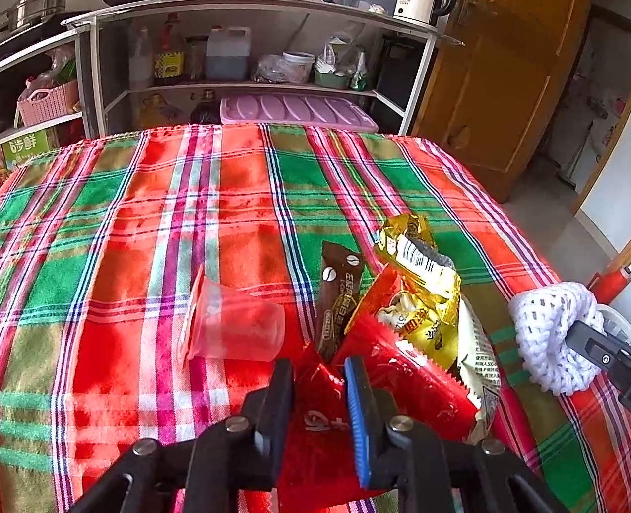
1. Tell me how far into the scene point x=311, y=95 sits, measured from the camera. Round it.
The depth is 44 inches.
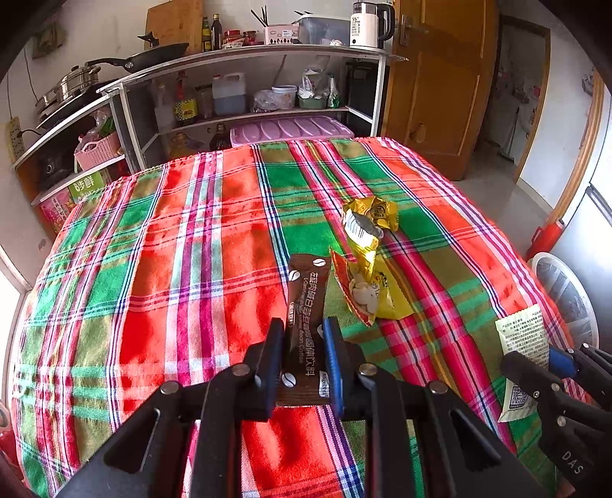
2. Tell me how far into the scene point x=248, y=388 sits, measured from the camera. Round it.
The depth is 3 inches.
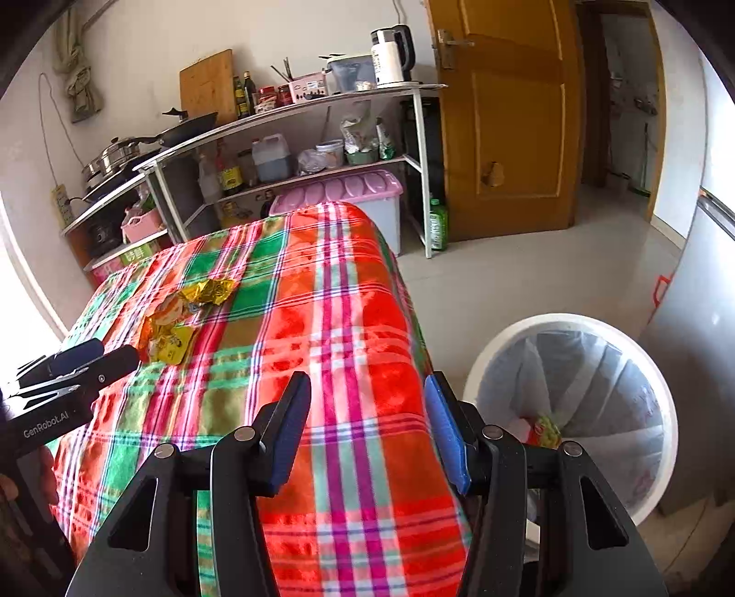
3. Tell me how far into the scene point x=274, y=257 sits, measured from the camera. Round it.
The depth is 13 inches.
